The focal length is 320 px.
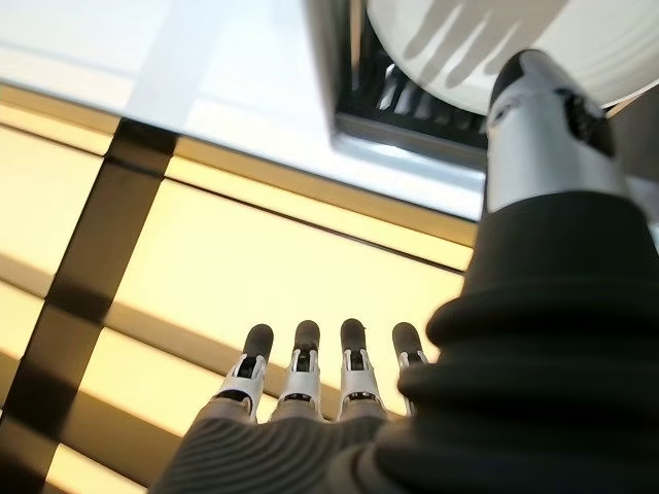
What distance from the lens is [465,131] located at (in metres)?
0.269

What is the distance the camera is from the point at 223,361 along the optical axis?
17.38 inches

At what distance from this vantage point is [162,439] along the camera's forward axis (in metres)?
0.448

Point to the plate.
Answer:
(463, 51)
